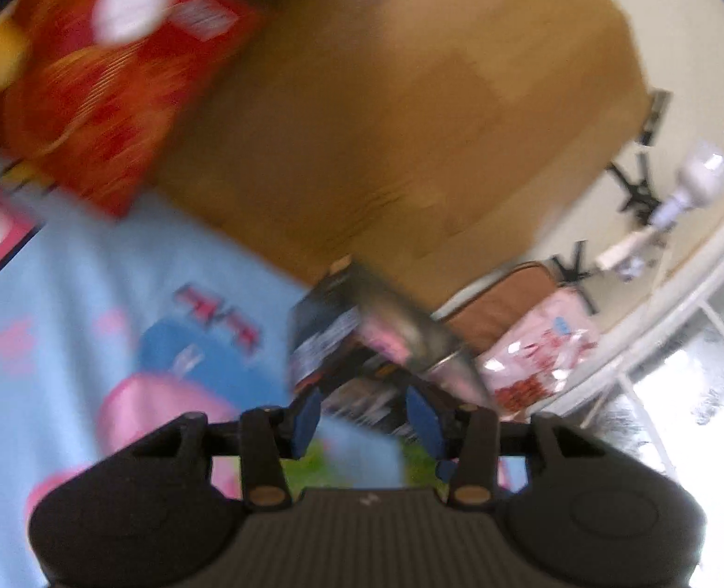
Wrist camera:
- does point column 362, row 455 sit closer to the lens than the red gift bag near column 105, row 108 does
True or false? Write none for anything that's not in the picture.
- false
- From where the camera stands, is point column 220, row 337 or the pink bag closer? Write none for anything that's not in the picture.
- point column 220, row 337
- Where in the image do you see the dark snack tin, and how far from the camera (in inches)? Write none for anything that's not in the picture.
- column 361, row 345, 8.9 inches
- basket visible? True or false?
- false
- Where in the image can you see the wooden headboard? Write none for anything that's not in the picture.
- column 407, row 154
